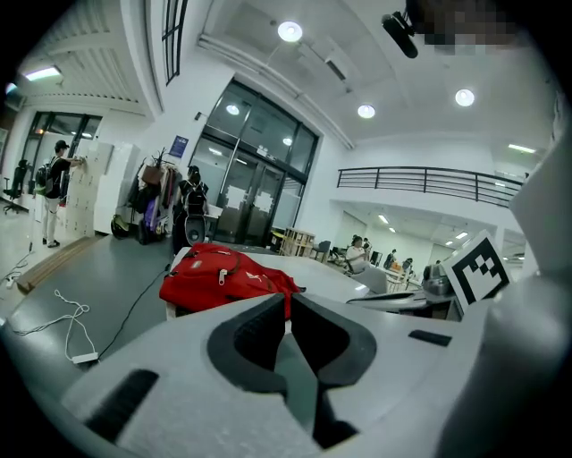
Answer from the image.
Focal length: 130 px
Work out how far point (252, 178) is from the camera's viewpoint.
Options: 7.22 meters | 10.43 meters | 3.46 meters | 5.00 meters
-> 3.46 meters
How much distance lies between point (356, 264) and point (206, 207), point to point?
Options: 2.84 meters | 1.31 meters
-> 2.84 meters
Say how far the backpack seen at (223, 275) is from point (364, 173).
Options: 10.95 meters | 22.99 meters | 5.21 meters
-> 5.21 meters
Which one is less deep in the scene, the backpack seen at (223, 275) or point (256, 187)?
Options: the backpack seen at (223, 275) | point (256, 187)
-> the backpack seen at (223, 275)
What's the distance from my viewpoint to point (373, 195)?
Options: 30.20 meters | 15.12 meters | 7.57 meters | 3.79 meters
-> 3.79 meters
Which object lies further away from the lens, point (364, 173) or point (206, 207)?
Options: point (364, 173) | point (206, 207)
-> point (364, 173)
